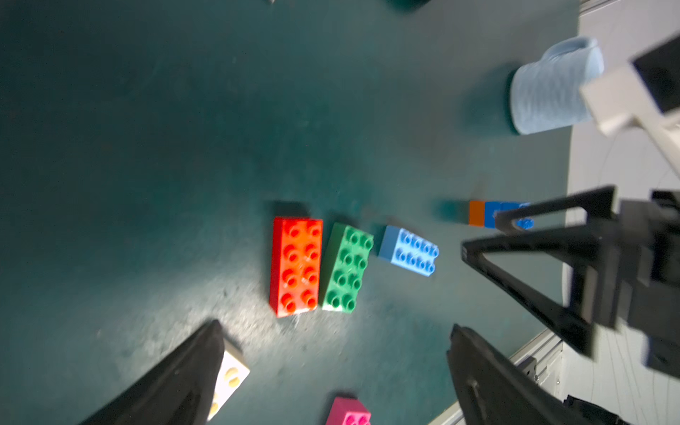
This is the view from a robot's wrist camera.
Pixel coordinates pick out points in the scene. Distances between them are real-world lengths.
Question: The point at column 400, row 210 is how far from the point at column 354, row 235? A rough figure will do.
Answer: Around 8 cm.

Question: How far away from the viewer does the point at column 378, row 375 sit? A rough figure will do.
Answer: The point at column 378, row 375 sits about 25 cm away.

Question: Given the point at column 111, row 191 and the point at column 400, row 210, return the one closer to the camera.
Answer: The point at column 111, row 191 is in front.

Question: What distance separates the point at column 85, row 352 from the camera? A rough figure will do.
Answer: Its depth is about 13 cm.

